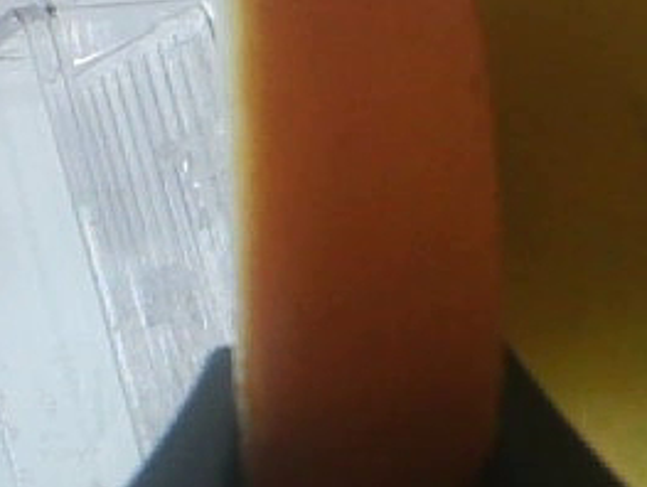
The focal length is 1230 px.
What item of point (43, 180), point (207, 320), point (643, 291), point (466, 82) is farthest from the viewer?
point (43, 180)

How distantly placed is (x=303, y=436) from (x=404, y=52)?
2.8 centimetres

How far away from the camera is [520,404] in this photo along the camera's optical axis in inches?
4.04

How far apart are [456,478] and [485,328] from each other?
0.011 m

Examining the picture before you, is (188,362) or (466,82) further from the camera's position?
(188,362)

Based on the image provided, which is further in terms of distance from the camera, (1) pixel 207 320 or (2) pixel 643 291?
(1) pixel 207 320

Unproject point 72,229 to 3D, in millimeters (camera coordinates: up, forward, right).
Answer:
(5, 429, -87)

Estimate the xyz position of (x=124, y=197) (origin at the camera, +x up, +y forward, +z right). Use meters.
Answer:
(0.014, 0.384, -0.062)

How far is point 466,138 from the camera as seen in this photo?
87 millimetres

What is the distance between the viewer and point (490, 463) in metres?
0.095

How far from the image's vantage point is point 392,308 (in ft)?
0.287

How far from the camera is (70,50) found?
0.955ft

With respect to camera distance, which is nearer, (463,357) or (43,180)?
(463,357)

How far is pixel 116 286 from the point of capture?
1.337 feet

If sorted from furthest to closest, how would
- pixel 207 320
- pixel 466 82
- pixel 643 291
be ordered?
pixel 207 320 > pixel 643 291 > pixel 466 82

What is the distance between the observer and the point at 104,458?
0.433m

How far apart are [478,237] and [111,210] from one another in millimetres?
318

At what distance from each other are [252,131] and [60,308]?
37.1 centimetres

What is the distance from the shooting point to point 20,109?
1.430 feet

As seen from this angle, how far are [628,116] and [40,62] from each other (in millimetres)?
172

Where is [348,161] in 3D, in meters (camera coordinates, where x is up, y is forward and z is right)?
(0.006, 0.086, 0.002)

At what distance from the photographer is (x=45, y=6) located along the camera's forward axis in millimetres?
282

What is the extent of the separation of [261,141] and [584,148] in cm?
7.9
